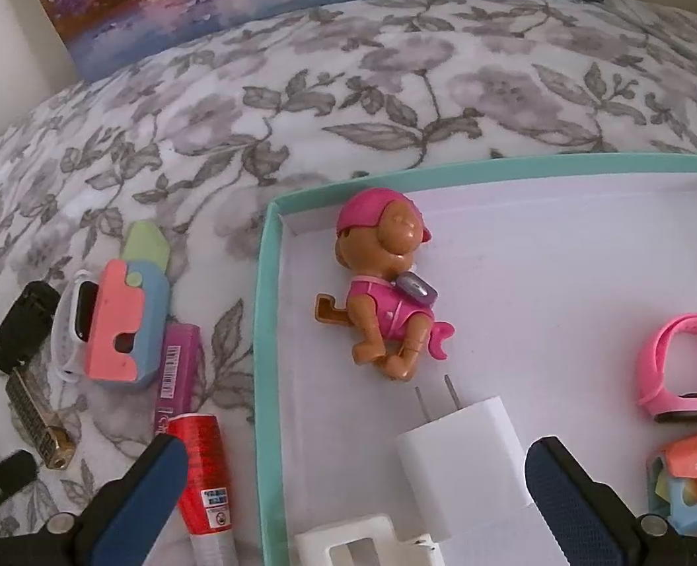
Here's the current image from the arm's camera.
The spot at pixel column 658, row 487 is at a depth of 4 inches.
For the spot at pixel column 444, row 330 versus the spot at pixel column 64, row 411, the deeper object is the spot at pixel column 64, row 411.
Of the spot at pixel column 369, row 549 and the spot at pixel column 121, row 220, the one sitting further away is the spot at pixel column 121, row 220.
For the spot at pixel column 483, row 421 versus the spot at pixel column 213, row 177, the deeper object is the spot at pixel column 213, row 177.
A string stretched from the spot at pixel column 658, row 487 to the spot at pixel column 121, row 220 would measure 13 inches.
A straight line from the spot at pixel column 64, row 411 to the spot at pixel column 213, row 177 would be 7 inches long.
The 3D distance between the spot at pixel column 369, row 549 and the spot at pixel column 444, row 330 comes to 4 inches.
